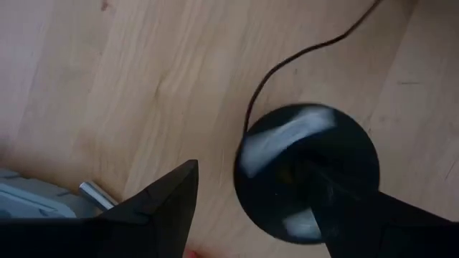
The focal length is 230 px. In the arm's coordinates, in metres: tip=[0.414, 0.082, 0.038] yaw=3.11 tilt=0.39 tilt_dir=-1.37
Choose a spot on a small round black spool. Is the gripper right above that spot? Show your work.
Small round black spool: at (275, 193)
Where the gripper would land: (252, 167)
Error right in the image ≈ 0.011 m
Error up in the image ≈ -0.014 m
Image right, in the arm's axes = (cos(yaw), sin(yaw)) = (cos(3.11), sin(3.11)) = (-1.000, 0.032)
Image up, in the arm's axes = (-sin(yaw), cos(yaw)) = (-0.032, -1.000)
Move = error right · image right + error up · image up = 0.011 · (-1.000, 0.032) + (-0.014) · (-0.032, -1.000) = (-0.011, 0.014) m
New position = tip + move = (0.414, 0.082) + (-0.011, 0.014) = (0.403, 0.096) m
Distance to move = √((-0.011)² + 0.014²) = 0.018 m
Lined up (within 0.02 m)? 0.018 < 0.02, so yes
